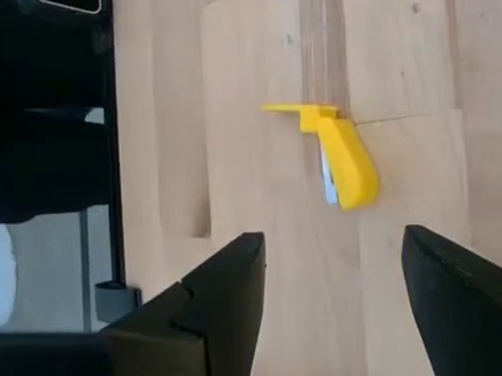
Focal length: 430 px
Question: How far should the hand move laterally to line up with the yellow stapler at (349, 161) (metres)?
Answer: 0.013 metres to the right

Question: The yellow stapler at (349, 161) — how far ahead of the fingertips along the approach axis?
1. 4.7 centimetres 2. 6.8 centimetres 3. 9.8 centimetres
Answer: 2

